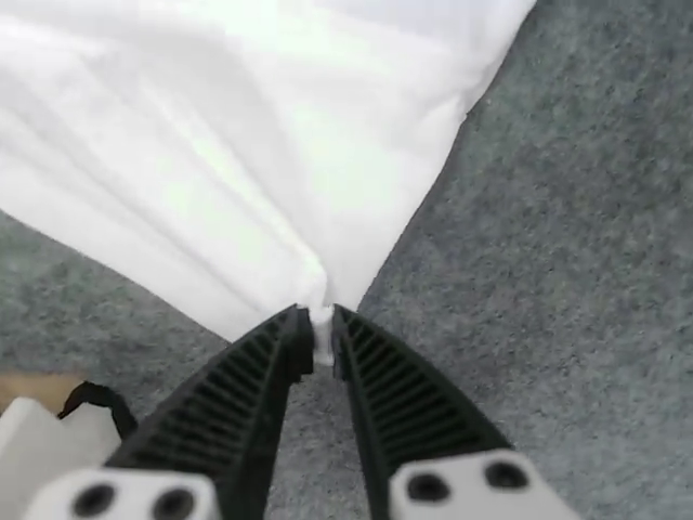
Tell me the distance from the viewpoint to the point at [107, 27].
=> 12.9 centimetres
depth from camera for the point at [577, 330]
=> 18.4 centimetres
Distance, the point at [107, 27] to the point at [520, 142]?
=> 12.2 centimetres
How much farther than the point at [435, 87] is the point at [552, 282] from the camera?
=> 3.1 centimetres
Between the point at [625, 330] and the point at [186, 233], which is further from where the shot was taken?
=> the point at [625, 330]
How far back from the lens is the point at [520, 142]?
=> 15.4 centimetres
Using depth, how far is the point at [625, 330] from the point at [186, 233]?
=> 16.2 centimetres
